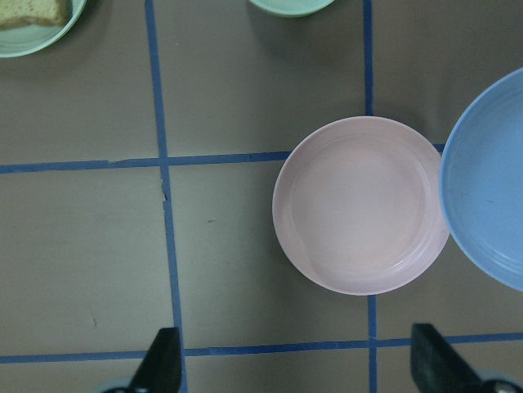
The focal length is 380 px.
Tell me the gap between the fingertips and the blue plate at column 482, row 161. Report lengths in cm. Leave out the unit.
34.2
